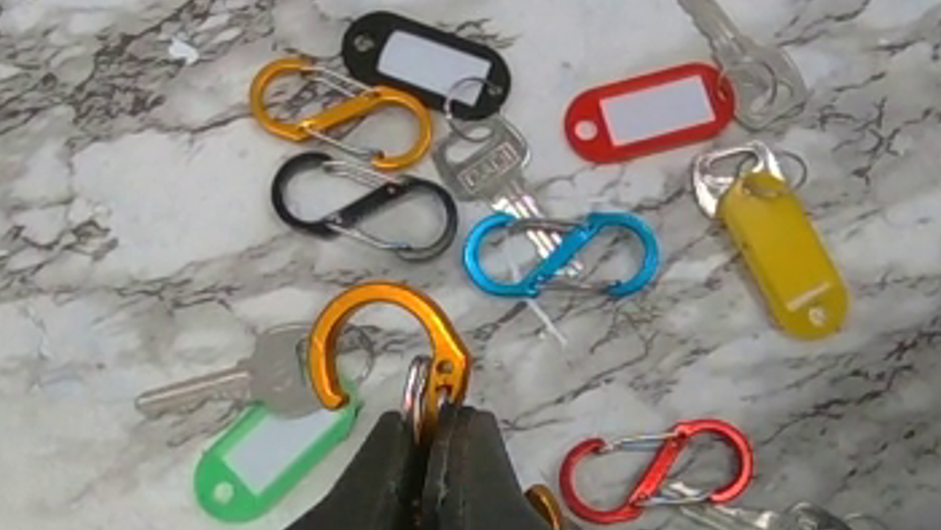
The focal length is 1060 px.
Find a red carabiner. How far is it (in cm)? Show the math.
Pixel: (649, 490)
Opposite edges: (560, 489), (751, 454)
Apparent size = √((751 - 560)² + (489 - 454)²) = 194 px
Physical size ≈ 5.1 cm
Distance = focal length · physical size / apparent size = 1060 · 5.1 / 194 = 27.9 cm
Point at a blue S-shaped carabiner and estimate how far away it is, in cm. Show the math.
Pixel: (571, 235)
Opposite edges: (463, 255), (660, 255)
Apparent size = 660 - 463 = 197 px
Physical size ≈ 5.2 cm
Distance = focal length · physical size / apparent size = 1060 · 5.2 / 197 = 28.0 cm
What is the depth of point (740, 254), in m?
0.29
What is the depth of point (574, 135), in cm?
29.3
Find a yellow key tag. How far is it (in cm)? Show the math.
Pixel: (775, 235)
Opposite edges: (740, 176), (827, 333)
Apparent size = √((827 - 740)² + (333 - 176)²) = 179 px
Physical size ≈ 4.9 cm
Distance = focal length · physical size / apparent size = 1060 · 4.9 / 179 = 29.0 cm
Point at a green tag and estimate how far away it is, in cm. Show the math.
Pixel: (267, 453)
Opposite edges: (244, 414), (303, 476)
Apparent size = √((303 - 244)² + (476 - 414)²) = 86 px
Physical size ≈ 2.3 cm
Distance = focal length · physical size / apparent size = 1060 · 2.3 / 86 = 28.3 cm
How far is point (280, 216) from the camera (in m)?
0.28
